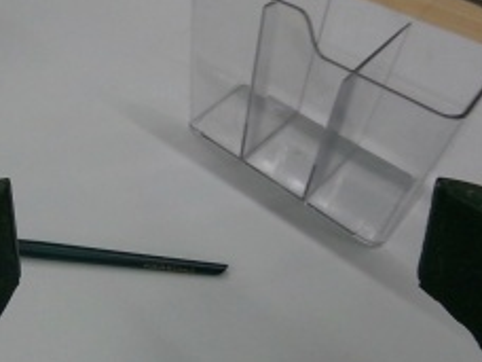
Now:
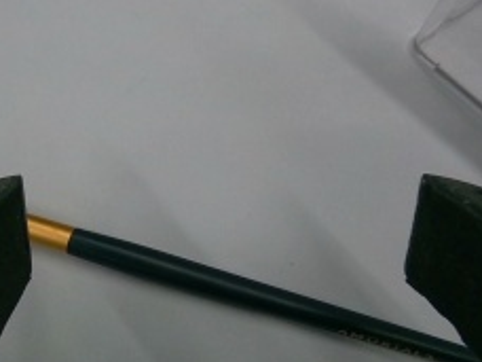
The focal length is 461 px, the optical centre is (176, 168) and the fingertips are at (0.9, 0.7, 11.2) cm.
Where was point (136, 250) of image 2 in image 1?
[52, 245]
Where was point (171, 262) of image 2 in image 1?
[69, 248]
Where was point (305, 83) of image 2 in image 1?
[130, 151]
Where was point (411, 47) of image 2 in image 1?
[189, 125]
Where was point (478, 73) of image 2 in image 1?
[223, 133]
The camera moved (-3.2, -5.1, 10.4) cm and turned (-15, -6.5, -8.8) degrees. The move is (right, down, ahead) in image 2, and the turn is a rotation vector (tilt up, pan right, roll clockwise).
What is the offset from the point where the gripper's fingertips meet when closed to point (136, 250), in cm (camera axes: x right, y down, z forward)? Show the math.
In image 1: (52, 245)
Lens distortion: small
Corrected for the turn = (52, 245) rotated by (15, 6.5, 8.8) degrees = (106, 108)
Disparity in y = 108 − 250 = -142 px
Pixels from centre = 108 − 168 = -60 px
Depth = (focal length × move down − pixels from centre × move ahead) ÷ disparity = (461 × (-5.1) − (-60) × 10.4) ÷ (-142) = (-2351.1 − (-624)) ÷ (-142) = -1727.1 ÷ (-142) = 12.2 cm
Right of the camera = (x − centre x) × depth ÷ focal length = (136 − 176) × 12.2 ÷ 461 = -1.1 cm
Down from the camera = (y − centre y) × depth ÷ focal length = (250 − 168) × 12.2 ÷ 461 = 2.2 cm
From the fingertips = (right, down, depth) − fingertips = (-1.1, 2.2, 12.2) − (0.9, 0.7, 11.2) = (-2.0, 1.5, 1.0) cm
Would the fingertips close on that exact spot? maybe
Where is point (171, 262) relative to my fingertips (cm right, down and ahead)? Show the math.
In image 1: (69, 248)
Lens distortion: small
Corrected for the turn = (69, 248) rotated by (15, 6.5, 8.8) degrees = (122, 113)
Disparity in y = 113 − 262 = -149 px
Pixels from centre = 113 − 168 = -55 px
Depth = (focal length × move down − pixels from centre × move ahead) ÷ disparity = (461 × (-5.1) − (-55) × 10.4) ÷ (-149) = (-2351.1 − (-572)) ÷ (-149) = -1779.1 ÷ (-149) = 11.9 cm
Right of the camera = (x − centre x) × depth ÷ focal length = (171 − 176) × 11.9 ÷ 461 = -0.1 cm
Down from the camera = (y − centre y) × depth ÷ focal length = (262 − 168) × 11.9 ÷ 461 = 2.4 cm
From the fingertips = (right, down, depth) − fingertips = (-0.1, 2.4, 11.9) − (0.9, 0.7, 11.2) = (-1.0, 1.7, 0.7) cm
Would the fingertips close on that exact spot? no
